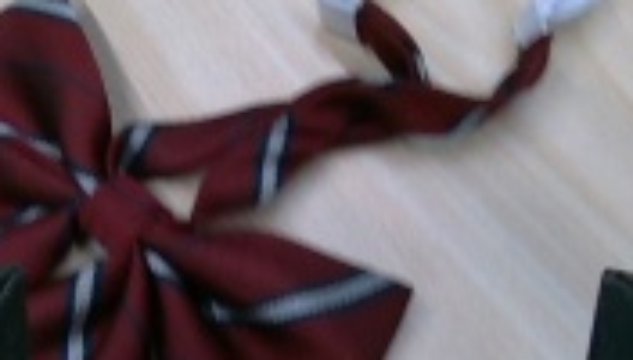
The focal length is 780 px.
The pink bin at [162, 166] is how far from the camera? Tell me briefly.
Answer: I don't see a pink bin.
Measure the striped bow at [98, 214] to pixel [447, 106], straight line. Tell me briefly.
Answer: It's about 8.5 centimeters.
